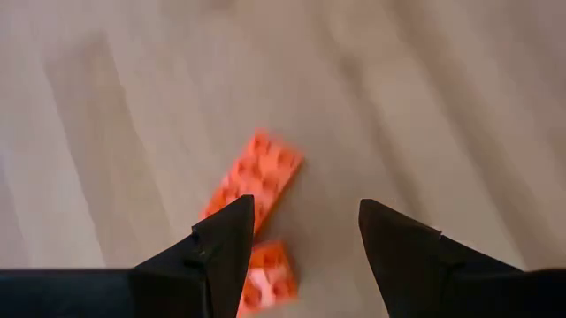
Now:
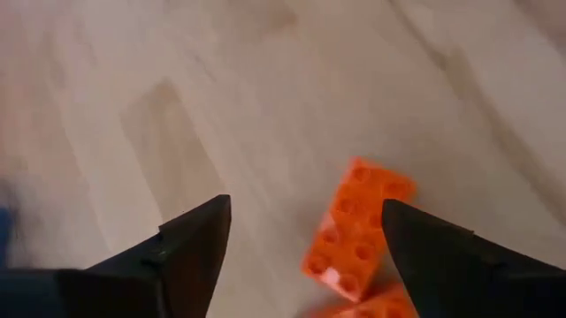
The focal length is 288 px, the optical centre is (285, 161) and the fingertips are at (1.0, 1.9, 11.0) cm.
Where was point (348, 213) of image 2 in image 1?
[246, 176]
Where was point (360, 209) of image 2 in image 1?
[257, 174]
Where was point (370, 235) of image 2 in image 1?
[261, 195]
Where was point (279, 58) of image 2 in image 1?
[212, 39]
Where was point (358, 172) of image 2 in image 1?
[258, 143]
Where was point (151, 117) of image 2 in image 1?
[78, 73]
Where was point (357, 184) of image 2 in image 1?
[257, 152]
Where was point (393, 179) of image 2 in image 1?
[286, 151]
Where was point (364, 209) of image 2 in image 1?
[260, 174]
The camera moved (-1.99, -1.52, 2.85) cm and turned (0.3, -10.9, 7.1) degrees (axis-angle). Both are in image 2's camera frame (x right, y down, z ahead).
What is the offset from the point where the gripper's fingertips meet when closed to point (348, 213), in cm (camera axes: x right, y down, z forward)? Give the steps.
In image 1: (246, 176)
Lens distortion: small
Without the rotation = (246, 176) rotated by (-0.3, 10.9, -7.1) degrees = (303, 179)
Disparity in x = 303 - 348 = -45 px
Pixels from centre = 303 - 285 = 18 px
Depth = (focal length × move right - pixels from centre × move ahead) / disparity = (288 × (-1.99) - 18 × 2.85) / (-45) = (-573.12 - 51.3) / (-45) = -624.42 / (-45) = 13.9 cm
Right of the camera = (x - centre x) × depth / focal length = (348 - 285) × 13.9 / 288 = 3.0 cm
Down from the camera = (y - centre y) × depth / focal length = (213 - 161) × 13.9 / 288 = 2.5 cm
From the fingertips = (right, down, depth) - fingertips = (3.0, 2.5, 13.9) - (1.0, 1.9, 11.0) = (2.0, 0.6, 2.9) cm
Would closing now pinch that exact spot? no
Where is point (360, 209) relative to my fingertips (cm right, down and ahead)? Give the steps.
In image 1: (257, 174)
Lens distortion: small
Without the rotation = (257, 174) rotated by (-0.3, 10.9, -7.1) degrees = (314, 175)
Disparity in x = 314 - 360 = -46 px
Pixels from centre = 314 - 285 = 29 px
Depth = (focal length × move right - pixels from centre × move ahead) / disparity = (288 × (-1.99) - 29 × 2.85) / (-46) = (-573.12 - 82.65) / (-46) = -655.77 / (-46) = 14.3 cm
Right of the camera = (x - centre x) × depth / focal length = (360 - 285) × 14.3 / 288 = 3.7 cm
Down from the camera = (y - centre y) × depth / focal length = (209 - 161) × 14.3 / 288 = 2.4 cm
From the fingertips = (right, down, depth) - fingertips = (3.7, 2.4, 14.3) - (1.0, 1.9, 11.0) = (2.7, 0.5, 3.3) cm
Would closing now pinch that exact spot? no
